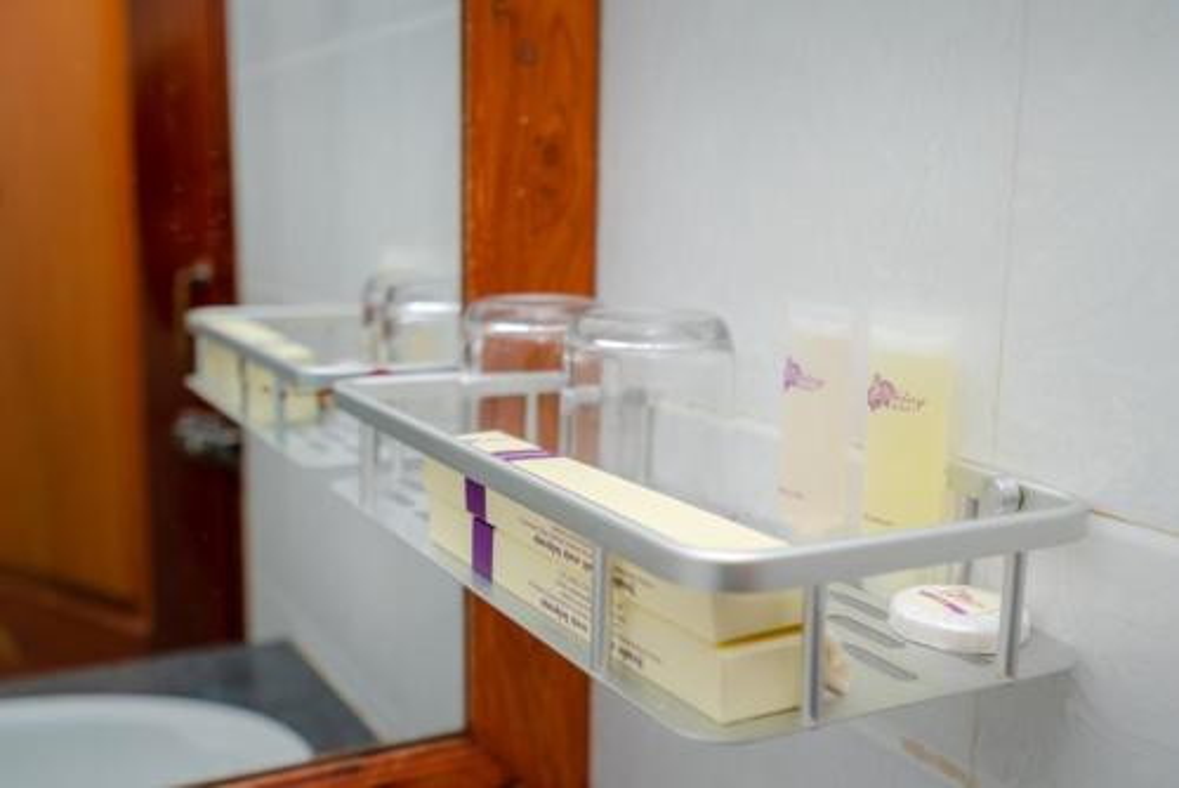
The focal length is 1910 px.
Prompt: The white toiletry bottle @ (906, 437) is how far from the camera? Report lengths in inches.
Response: The depth is 24.5 inches.

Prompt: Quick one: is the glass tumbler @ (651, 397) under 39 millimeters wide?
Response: no

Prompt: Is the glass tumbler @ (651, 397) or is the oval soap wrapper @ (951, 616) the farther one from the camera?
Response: The glass tumbler.

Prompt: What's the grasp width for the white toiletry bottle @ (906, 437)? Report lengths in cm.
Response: I'd say 2.7 centimeters.

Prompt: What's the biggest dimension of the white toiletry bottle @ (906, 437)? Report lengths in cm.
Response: My estimate is 8.5 centimeters.

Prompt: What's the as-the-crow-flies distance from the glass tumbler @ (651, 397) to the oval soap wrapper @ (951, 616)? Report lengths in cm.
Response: Close to 21.0 centimeters.

